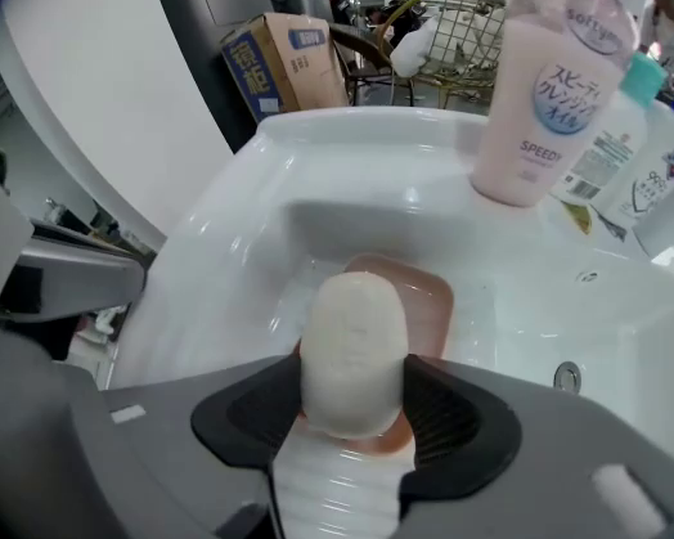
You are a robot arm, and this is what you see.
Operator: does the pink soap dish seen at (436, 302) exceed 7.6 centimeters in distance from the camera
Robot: yes
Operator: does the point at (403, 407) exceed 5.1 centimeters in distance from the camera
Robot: yes
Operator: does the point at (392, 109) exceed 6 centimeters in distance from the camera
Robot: yes
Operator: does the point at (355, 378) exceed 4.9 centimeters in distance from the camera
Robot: yes
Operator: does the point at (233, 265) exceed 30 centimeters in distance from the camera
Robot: no
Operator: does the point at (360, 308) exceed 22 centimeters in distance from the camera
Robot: no
